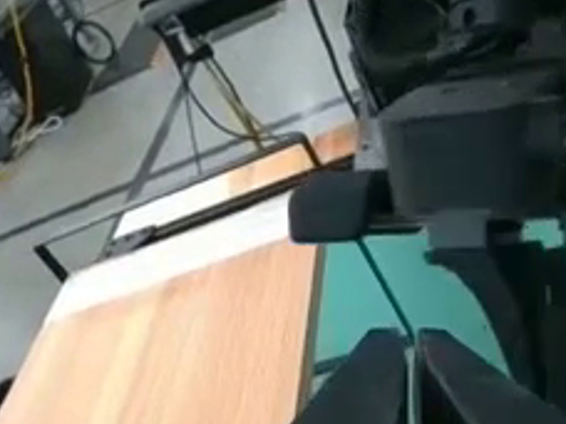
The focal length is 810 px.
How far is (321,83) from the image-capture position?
3093mm

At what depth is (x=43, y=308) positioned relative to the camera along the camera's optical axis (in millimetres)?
2840

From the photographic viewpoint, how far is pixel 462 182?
23.1 cm

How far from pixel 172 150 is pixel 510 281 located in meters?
3.245

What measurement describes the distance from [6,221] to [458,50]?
364.2 cm

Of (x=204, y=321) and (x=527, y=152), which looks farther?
(x=204, y=321)

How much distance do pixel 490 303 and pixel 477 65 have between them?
8.4 cm

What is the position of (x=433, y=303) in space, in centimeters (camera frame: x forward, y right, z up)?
(58.7, 11.1, -6.8)

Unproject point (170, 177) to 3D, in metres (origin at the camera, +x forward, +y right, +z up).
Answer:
(3.242, -0.442, 0.137)

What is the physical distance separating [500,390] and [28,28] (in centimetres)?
473.0

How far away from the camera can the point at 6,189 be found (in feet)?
13.250

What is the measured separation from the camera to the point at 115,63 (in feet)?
15.370

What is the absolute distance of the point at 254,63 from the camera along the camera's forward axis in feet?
11.887

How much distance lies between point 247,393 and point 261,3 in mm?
825

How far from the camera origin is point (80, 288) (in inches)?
21.33

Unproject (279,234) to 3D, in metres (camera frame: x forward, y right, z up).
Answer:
(0.474, -0.001, -0.013)

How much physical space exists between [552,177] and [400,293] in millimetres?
398

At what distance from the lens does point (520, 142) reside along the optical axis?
0.217 m

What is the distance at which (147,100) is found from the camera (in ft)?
13.476

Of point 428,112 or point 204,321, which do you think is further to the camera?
point 204,321
